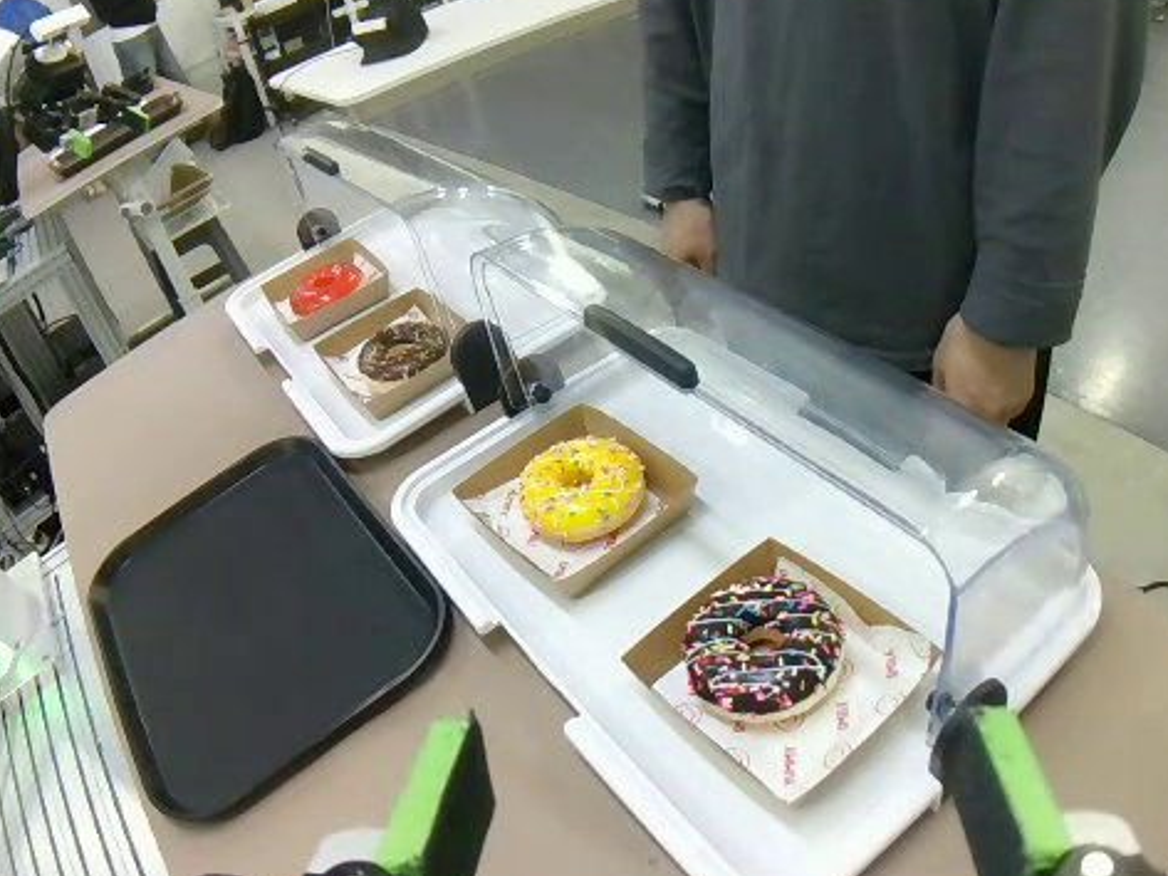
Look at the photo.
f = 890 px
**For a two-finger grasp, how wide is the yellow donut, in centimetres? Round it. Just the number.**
9

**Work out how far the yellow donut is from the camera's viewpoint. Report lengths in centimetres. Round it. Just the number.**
62

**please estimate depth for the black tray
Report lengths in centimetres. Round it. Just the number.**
63

